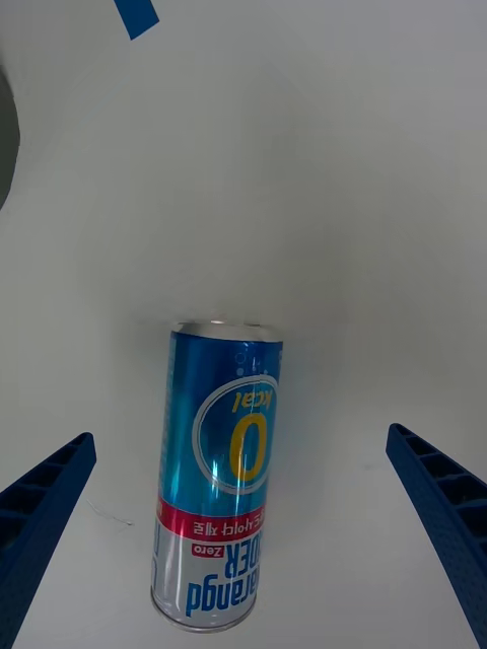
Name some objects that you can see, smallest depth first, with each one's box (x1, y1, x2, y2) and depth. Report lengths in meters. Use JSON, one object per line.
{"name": "blue soda can", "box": [151, 321, 282, 632], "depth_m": 0.163}
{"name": "blue tape piece", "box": [115, 0, 159, 40], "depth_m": 0.219}

